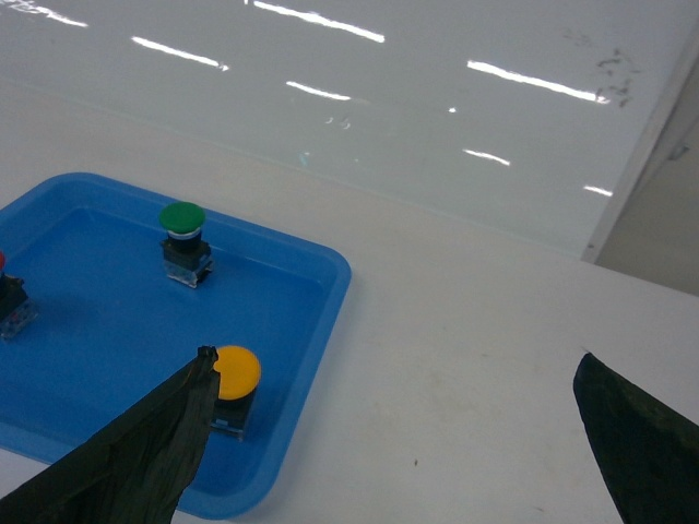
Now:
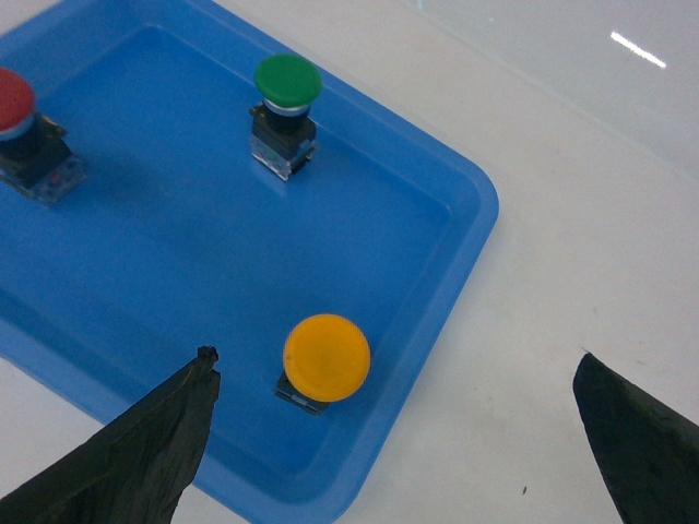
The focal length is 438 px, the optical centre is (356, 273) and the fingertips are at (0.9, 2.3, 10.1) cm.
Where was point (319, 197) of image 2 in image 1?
[221, 294]
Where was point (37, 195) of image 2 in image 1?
[1, 332]
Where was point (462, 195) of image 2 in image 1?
[325, 270]
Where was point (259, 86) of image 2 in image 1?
[162, 224]
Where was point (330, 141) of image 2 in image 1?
[226, 257]
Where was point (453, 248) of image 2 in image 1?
[323, 304]
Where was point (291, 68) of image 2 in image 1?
[183, 209]
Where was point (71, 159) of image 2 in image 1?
[27, 302]
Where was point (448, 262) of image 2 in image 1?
[320, 313]
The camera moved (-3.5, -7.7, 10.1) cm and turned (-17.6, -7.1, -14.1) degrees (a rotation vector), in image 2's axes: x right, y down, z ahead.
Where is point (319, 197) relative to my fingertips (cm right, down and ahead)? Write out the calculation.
In image 1: (221, 294)
Lens distortion: small
With the camera's turn undone = (221, 294) rotated by (17.6, 7.1, 14.1) degrees = (290, 132)
Shift in y = 132 - 197 = -65 px
Pixels from centre = 132 - 273 = -141 px
Depth = (focal length · move down - pixels from centre · move ahead) / shift = (438 · (-7.7) - (-141) · 10.1) / (-65) = (-3372.6 - (-1424.1)) / (-65) = -1948.5 / (-65) = 30.0 cm
Right of the camera = (x - centre x) · depth / focal length = (319 - 356) · 30.0 / 438 = -2.5 cm
Down from the camera = (y - centre y) · depth / focal length = (197 - 273) · 30.0 / 438 = -5.2 cm
Offset = (right, down, depth) - fingertips = (-2.5, -5.2, 30.0) - (0.9, 2.3, 10.1) = (-3.4, -7.5, 19.9) cm
Would closing now pinch that exact spot? no
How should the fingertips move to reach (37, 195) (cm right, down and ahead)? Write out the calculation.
In image 1: (1, 332)
Lens distortion: small
With the camera's turn undone = (1, 332) rotated by (17.6, 7.1, 14.1) degrees = (85, 120)
Shift in y = 120 - 195 = -75 px
Pixels from centre = 120 - 273 = -153 px
Depth = (focal length · move down - pixels from centre · move ahead) / shift = (438 · (-7.7) - (-153) · 10.1) / (-75) = (-3372.6 - (-1545.3)) / (-75) = -1827.3 / (-75) = 24.4 cm
Right of the camera ≈ -18.0 cm
Down from the camera ≈ -4.4 cm
Offset = (right, down, depth) - fingertips = (-18.0, -4.4, 24.4) - (0.9, 2.3, 10.1) = (-18.9, -6.7, 14.3) cm
Would closing now pinch that exact spot? no
